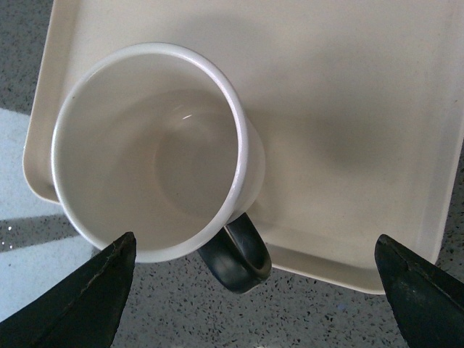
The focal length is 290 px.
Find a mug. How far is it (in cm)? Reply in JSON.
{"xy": [158, 152], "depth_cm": 21.5}
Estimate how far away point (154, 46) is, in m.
0.122
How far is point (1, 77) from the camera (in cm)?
26.5
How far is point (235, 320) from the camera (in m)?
0.195
